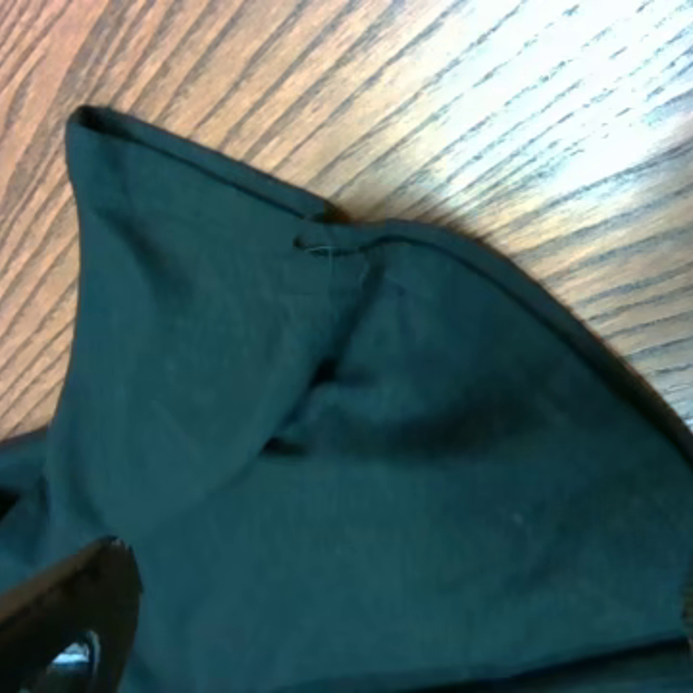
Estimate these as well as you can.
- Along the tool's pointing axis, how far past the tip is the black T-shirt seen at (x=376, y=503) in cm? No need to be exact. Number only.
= 10
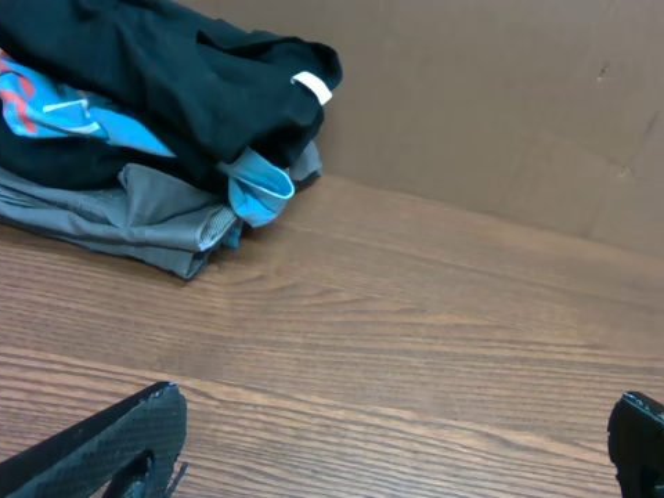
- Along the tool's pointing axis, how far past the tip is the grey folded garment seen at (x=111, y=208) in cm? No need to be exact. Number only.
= 24
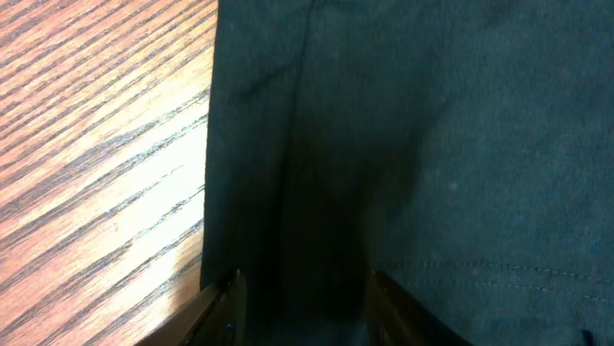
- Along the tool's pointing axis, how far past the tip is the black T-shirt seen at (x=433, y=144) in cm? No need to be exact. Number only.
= 2
